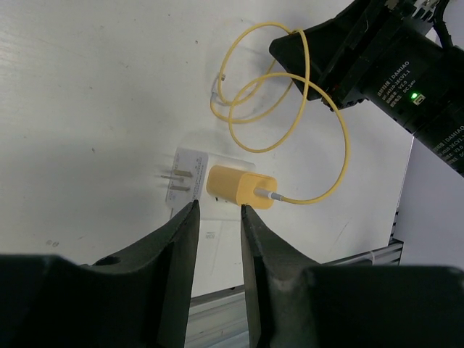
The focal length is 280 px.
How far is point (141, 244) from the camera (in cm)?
8.9
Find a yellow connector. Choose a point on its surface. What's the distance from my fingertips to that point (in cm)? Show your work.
Where the fingertips would meet: pixel (219, 209), depth ≈ 14.9 cm
Yellow connector: pixel (234, 185), depth ≈ 21.8 cm
Ahead = object depth − fingertip depth = 21.8 − 14.9 = 6.9 cm
Right of the fingertips ≈ 0.9 cm
Down from the fingertips ≈ -1.1 cm
Total distance = √(ahead² + right² + down²) = √(6.9² + 0.9² + (-1.1)²) = 7.0 cm
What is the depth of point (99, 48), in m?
0.228
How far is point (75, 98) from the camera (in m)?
0.224
